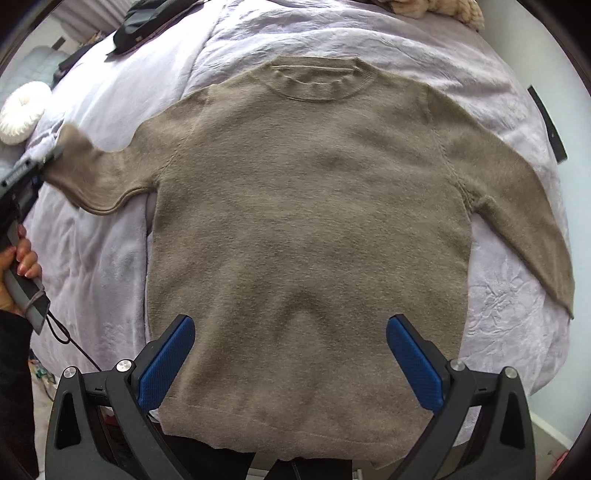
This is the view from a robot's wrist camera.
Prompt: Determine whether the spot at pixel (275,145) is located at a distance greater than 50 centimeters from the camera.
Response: No

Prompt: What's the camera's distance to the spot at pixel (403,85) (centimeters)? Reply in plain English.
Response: Looks like 22.3 centimeters.

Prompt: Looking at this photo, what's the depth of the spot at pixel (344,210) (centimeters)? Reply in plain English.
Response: Depth: 23.7 centimeters.

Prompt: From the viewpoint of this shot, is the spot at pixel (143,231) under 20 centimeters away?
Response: No

